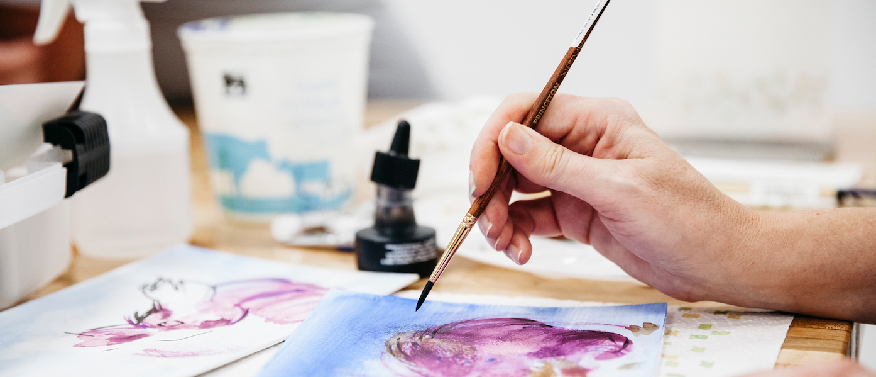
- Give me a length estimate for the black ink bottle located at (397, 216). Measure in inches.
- I'd put the black ink bottle located at (397, 216) at 3.2 inches.
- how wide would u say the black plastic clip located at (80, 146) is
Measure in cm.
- Around 3.3 centimetres across.
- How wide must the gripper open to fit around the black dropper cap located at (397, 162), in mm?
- 25 millimetres
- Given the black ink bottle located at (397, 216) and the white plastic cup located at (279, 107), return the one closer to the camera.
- Pretty sure it's the black ink bottle.
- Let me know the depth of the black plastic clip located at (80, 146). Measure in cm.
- 45.3 centimetres.
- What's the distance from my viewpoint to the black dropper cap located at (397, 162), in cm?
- The depth is 47.9 centimetres.
